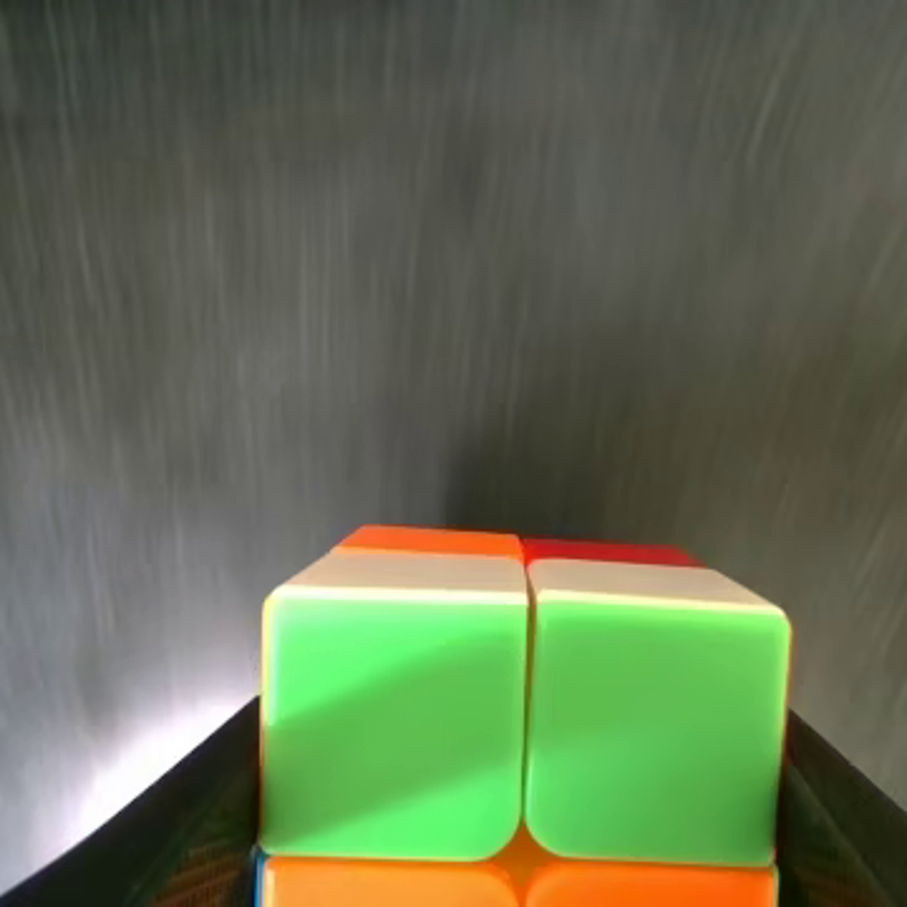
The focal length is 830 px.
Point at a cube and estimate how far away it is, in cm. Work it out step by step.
Location: (658, 643)
Endpoints: (530, 706), (784, 719)
Size in pixels = √((784 - 530)² + (719 - 706)²) = 254 px
Actual size ≈ 2.6 cm
Depth = focal length · actual size / size in pixels = 830 · 2.6 / 254 = 8.5 cm
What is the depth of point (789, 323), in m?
0.16
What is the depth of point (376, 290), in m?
0.16
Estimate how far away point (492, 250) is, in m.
0.16
